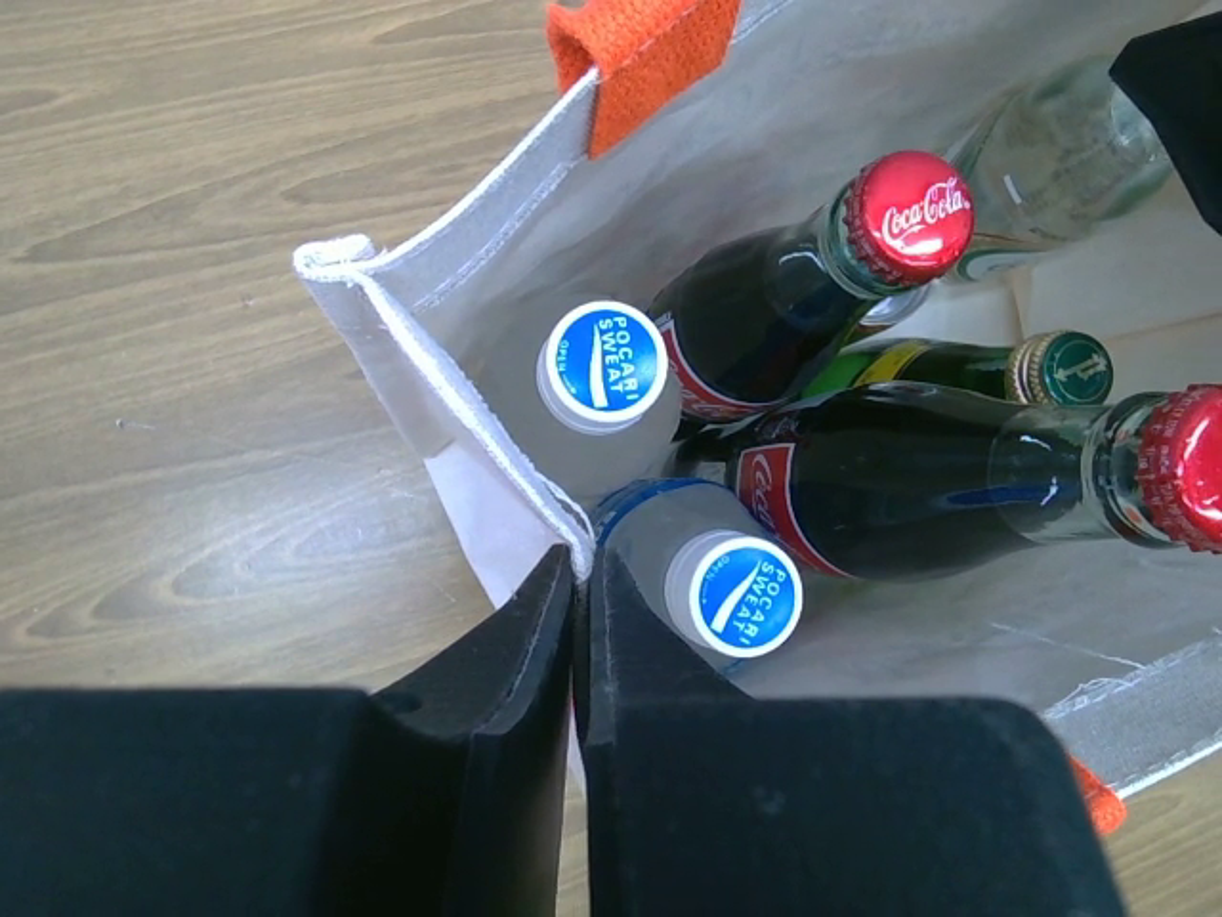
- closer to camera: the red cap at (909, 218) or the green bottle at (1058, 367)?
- the red cap
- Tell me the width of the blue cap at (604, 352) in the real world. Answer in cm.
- about 3.1 centimetres
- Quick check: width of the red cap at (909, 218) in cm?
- about 2.7 centimetres
